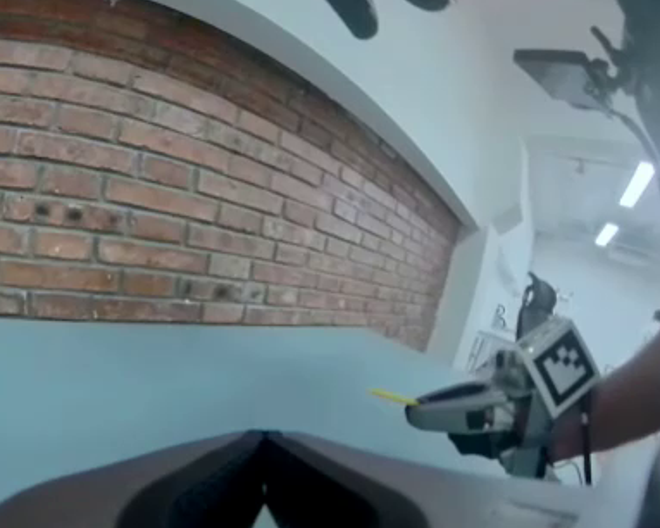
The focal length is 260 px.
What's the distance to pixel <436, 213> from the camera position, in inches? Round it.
~54 in
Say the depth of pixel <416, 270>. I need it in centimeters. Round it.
~130 cm
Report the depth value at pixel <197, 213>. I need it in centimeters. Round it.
~50 cm
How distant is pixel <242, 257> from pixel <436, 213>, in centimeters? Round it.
~111 cm
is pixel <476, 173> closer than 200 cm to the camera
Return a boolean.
true
